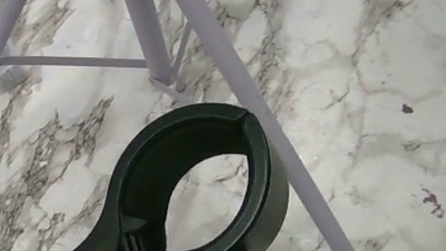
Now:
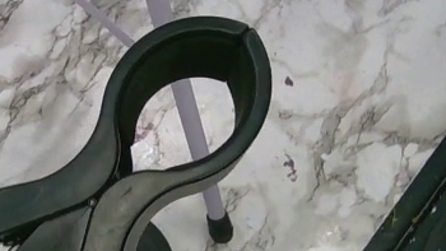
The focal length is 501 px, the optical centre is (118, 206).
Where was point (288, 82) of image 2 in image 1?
[406, 109]
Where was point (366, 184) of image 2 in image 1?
out of view
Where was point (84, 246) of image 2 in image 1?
moved
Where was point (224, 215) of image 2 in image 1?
out of view
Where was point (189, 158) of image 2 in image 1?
[312, 217]
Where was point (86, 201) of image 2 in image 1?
moved
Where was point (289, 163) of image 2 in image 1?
[431, 198]
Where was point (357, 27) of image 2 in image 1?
out of view
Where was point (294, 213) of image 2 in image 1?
out of view
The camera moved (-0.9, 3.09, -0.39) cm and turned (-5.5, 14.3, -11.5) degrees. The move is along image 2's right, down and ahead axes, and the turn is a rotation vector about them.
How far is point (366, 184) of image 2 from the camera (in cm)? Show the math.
In image 1: out of view, so can't triangulate
Depth by eye ≈ 43.6 cm
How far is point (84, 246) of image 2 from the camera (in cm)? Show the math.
In image 1: it moved, so can't triangulate
Depth by eye ≈ 13.6 cm
